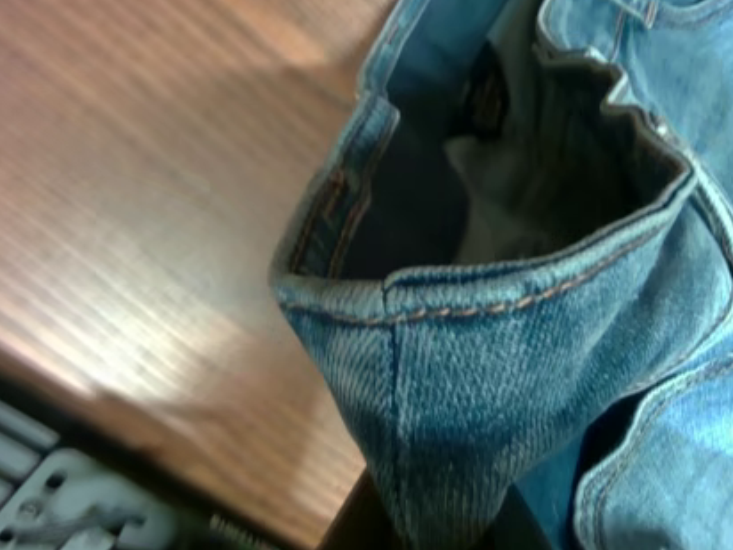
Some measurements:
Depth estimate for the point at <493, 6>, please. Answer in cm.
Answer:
24.3 cm
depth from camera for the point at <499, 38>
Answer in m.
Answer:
0.245 m
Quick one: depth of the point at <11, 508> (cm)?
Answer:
27.9 cm
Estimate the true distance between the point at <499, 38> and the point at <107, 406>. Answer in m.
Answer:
0.248 m
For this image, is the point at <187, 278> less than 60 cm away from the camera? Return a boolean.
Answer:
true
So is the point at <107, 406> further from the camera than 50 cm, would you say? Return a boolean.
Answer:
false
